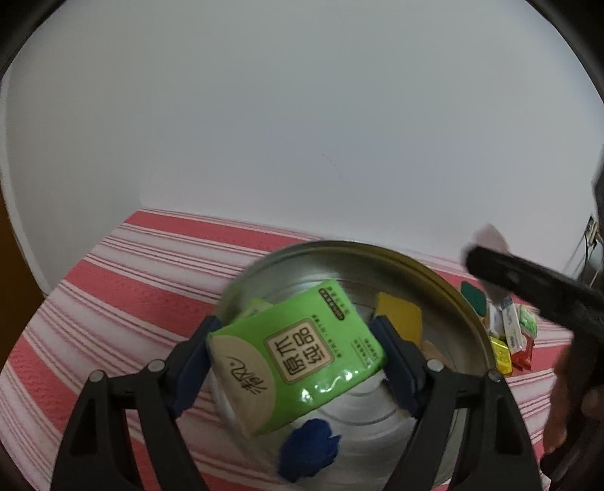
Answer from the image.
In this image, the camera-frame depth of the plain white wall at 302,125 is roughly 28 centimetres.
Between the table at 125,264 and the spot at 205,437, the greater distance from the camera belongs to the table at 125,264.
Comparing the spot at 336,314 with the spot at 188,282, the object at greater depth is the spot at 188,282.
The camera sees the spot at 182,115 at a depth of 27 centimetres.
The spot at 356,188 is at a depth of 33 centimetres.
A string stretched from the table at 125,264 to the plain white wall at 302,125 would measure 32 centimetres.
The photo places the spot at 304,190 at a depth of 34 centimetres.
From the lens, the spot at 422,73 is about 21 centimetres away.
